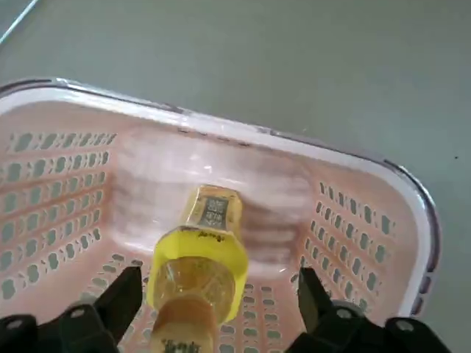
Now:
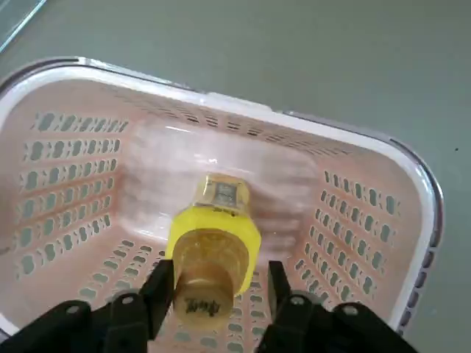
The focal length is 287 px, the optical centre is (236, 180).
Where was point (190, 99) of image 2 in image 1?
[172, 119]
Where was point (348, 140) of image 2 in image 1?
[339, 161]
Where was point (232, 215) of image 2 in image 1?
[219, 239]
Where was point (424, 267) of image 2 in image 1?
[421, 292]
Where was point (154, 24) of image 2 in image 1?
[143, 32]
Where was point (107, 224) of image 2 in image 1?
[97, 238]
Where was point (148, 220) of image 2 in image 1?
[139, 233]
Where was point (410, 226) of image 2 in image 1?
[405, 249]
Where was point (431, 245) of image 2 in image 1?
[428, 269]
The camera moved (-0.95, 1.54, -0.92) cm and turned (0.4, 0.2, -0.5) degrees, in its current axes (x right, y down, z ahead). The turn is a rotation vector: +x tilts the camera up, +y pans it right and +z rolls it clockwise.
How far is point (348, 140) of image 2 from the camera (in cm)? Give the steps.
Match in image 1: (339, 161)
Lens distortion: small
With the camera's turn undone = (339, 161) rotated by (-0.4, -0.2, 0.5) degrees = (338, 164)
Parallax in y = 164 - 140 = 24 px
Pixels from centre = 164 - 180 = -16 px
Depth = (focal length · move down - pixels from centre · move ahead) / parallax = (287 · 1.54 - (-16) · (-0.92)) / 24 = (441.98 - 14.72) / 24 = 427.26 / 24 = 17.8 cm
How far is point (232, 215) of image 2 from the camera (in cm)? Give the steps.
Match in image 1: (219, 239)
Lens distortion: small
With the camera's turn undone = (219, 239) rotated by (-0.4, -0.2, 0.5) degrees = (217, 241)
Parallax in y = 241 - 215 = 26 px
Pixels from centre = 241 - 180 = 61 px
Depth = (focal length · move down - pixels from centre · move ahead) / parallax = (287 · 1.54 - 61 · (-0.92)) / 26 = (441.98 - (-56.12)) / 26 = 498.1 / 26 = 19.2 cm
